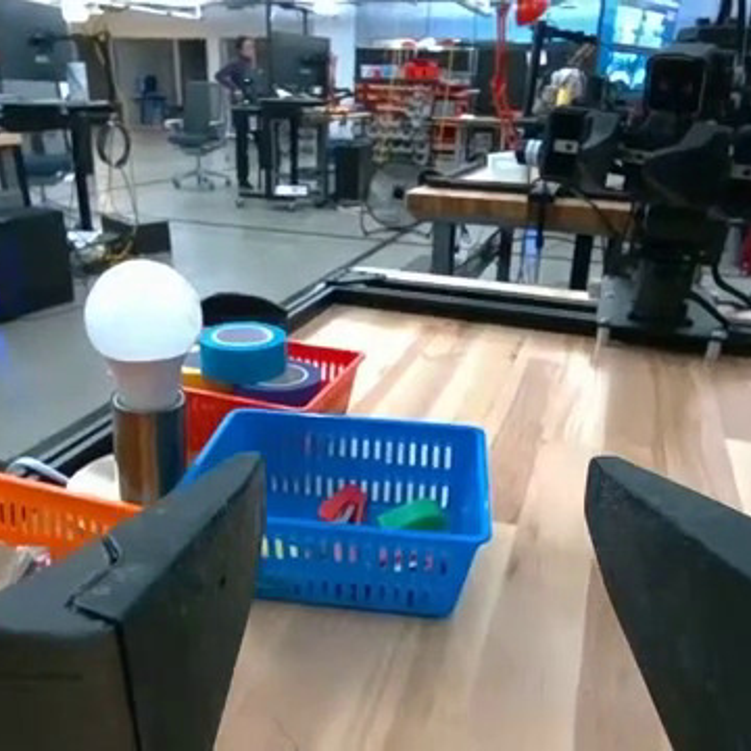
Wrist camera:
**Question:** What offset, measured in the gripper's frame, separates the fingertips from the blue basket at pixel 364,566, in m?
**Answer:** Left by 0.015 m, down by 0.133 m and forward by 0.170 m

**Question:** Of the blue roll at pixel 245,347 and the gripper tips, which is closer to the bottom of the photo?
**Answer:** The gripper tips

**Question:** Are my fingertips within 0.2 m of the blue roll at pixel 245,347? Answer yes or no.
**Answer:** No

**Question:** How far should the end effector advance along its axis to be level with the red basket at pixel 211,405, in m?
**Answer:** About 0.306 m

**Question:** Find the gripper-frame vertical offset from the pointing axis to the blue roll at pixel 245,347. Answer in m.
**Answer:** Down by 0.079 m

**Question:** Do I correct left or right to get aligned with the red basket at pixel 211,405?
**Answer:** Left

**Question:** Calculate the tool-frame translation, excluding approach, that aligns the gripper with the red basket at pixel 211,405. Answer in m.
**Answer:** Left by 0.114 m and down by 0.107 m

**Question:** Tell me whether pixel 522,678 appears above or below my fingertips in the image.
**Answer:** Below

